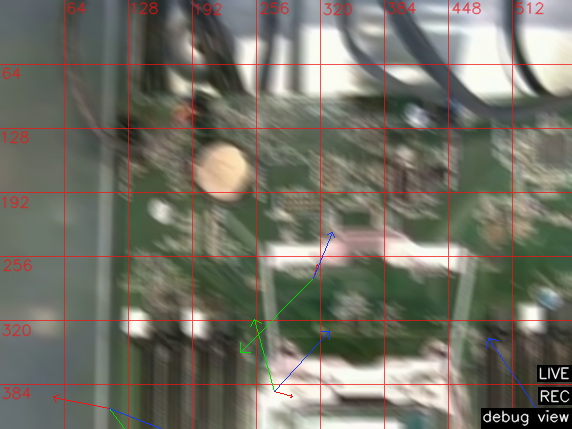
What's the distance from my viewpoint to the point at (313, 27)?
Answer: 24.2 centimeters
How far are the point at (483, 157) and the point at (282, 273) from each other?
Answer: 8.6 centimeters
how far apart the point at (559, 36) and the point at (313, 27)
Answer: 9.8 centimeters
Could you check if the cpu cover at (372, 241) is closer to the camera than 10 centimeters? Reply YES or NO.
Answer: NO
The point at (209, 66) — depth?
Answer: 24.0 centimeters
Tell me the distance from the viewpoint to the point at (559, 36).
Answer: 23.1 centimeters
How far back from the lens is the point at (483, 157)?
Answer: 21.7 centimeters
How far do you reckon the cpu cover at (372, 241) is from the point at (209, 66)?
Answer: 9.5 centimeters
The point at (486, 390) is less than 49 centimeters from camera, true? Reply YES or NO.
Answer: YES
